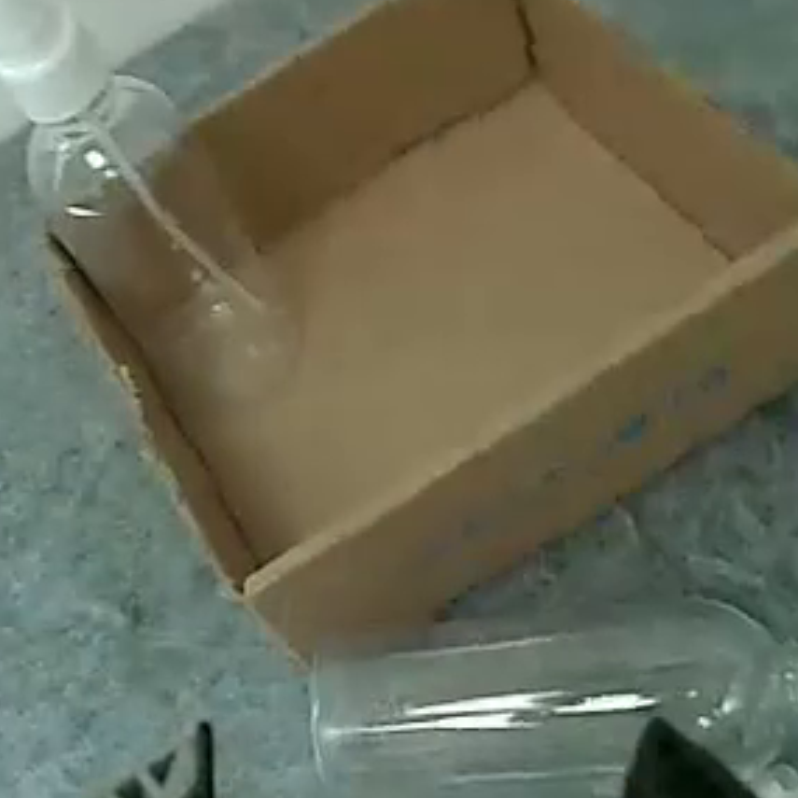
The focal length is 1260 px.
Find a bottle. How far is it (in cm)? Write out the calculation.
Pixel: (130, 189)
Opposite edges: (44, 210), (181, 121)
Span in the image = √((181 - 44)² + (210 - 121)²) = 163 px
Physical span ≈ 4.1 cm
Distance from the camera = focal length × physical span / span in the image = 1260 × 4.1 / 163 = 31.7 cm
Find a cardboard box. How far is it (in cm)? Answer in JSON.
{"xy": [553, 273], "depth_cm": 36.1}
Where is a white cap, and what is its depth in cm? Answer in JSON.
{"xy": [49, 60], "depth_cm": 28.8}
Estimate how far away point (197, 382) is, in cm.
37.4
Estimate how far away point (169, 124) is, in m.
0.318
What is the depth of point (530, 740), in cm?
29.5
